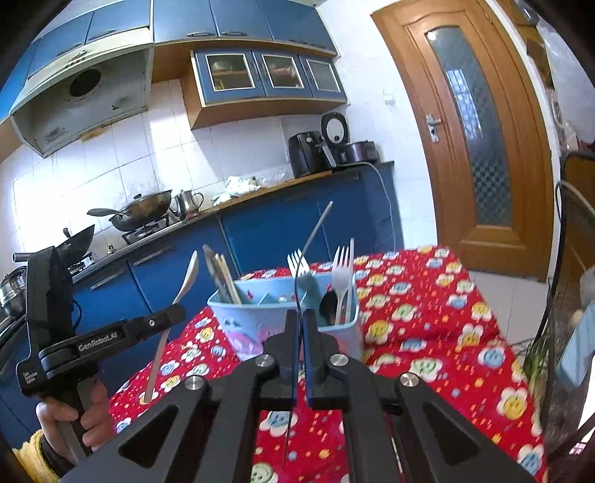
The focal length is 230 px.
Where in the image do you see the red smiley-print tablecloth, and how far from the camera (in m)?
[416, 334], 0.267 m

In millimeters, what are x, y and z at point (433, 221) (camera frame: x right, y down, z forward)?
(922, -248, 1356)

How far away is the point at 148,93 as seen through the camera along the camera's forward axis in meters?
0.772

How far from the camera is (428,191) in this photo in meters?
1.288

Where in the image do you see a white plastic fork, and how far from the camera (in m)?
[342,271], 0.264 m

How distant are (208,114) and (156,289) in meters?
0.924

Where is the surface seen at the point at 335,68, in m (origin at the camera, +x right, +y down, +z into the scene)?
(0.290, -1.462, 1.289)

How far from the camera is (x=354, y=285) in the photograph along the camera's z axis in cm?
24.8

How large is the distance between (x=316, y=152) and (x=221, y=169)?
1.892ft

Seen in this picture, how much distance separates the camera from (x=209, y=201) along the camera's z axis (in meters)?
1.236

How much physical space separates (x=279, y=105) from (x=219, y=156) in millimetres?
490

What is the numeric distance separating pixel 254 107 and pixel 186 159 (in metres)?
0.500

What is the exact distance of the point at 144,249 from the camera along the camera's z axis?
2.132 feet

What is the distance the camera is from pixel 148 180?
100.8 centimetres

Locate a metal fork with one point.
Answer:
(298, 273)

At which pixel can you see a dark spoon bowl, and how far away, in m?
[327, 305], 0.277 m

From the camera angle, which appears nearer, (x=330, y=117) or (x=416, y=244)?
(x=330, y=117)

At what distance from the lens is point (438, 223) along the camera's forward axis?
1.299m

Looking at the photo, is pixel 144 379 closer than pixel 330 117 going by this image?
Yes

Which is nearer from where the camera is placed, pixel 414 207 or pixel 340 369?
pixel 340 369

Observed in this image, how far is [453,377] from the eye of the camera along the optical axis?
0.177 meters
